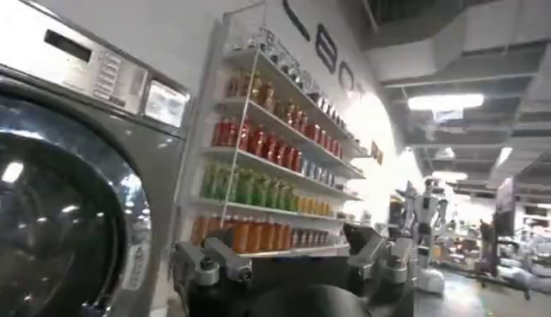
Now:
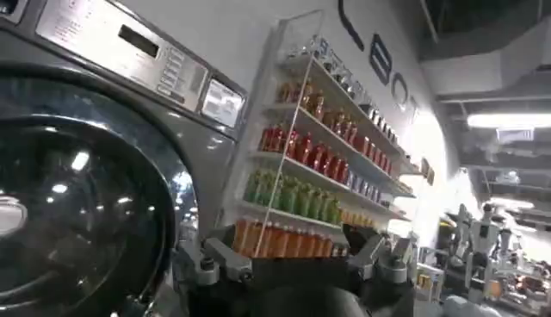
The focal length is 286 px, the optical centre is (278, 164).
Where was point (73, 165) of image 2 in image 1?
[5, 178]
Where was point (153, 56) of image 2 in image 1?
[86, 60]
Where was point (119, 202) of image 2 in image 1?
[64, 211]
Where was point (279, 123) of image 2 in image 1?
[230, 117]
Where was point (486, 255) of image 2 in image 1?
[429, 224]
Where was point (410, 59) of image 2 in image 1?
[354, 47]
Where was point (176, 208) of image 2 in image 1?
[127, 211]
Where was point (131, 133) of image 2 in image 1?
[69, 140]
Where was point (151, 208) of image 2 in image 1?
[100, 213]
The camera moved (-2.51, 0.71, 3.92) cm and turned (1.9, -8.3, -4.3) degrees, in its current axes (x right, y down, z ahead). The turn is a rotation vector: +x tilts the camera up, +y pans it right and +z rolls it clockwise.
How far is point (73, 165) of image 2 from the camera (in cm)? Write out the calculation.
Same point in image 1: (5, 178)
Lens distortion: small
Corrected for the turn = (5, 178) rotated by (-1.9, 8.3, 4.3) degrees = (74, 169)
Disparity in y = 169 - 165 = 4 px, too small to triangulate
Estimated depth ≈ 53.5 cm
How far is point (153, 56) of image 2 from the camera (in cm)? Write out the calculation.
Same point in image 1: (86, 60)
Lens distortion: small
Corrected for the turn = (86, 60) rotated by (-1.9, 8.3, 4.3) degrees = (150, 67)
Disparity in y = 67 - 56 = 11 px
Pixels from centre = 67 - 164 = -97 px
Depth = (focal length * move down - pixels from centre * move ahead) / disparity = (286 * 0.71 - (-97) * 3.92) / 11 = (203.06 - (-380.24)) / 11 = 583.3 / 11 = 53.0 cm
